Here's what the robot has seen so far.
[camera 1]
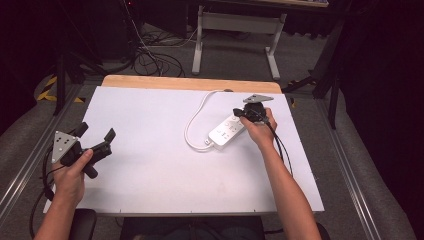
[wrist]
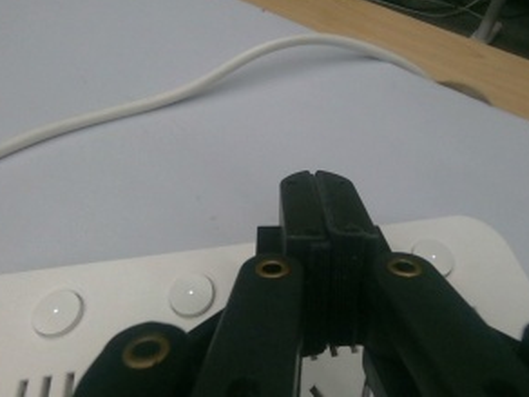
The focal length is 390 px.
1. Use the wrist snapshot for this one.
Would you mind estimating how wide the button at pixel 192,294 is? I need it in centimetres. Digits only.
1.5
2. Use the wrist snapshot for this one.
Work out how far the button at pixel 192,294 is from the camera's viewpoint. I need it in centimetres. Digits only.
12.8
